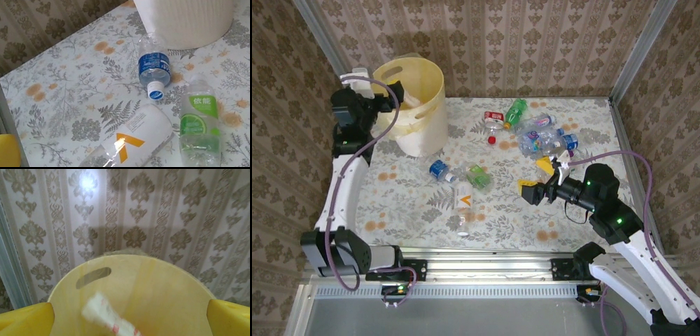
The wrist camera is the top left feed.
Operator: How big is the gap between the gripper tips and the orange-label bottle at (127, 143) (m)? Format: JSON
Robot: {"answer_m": 0.29}
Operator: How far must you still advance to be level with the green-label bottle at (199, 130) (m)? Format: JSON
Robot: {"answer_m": 0.21}
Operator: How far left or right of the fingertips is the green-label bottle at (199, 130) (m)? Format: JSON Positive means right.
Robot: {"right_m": 0.08}
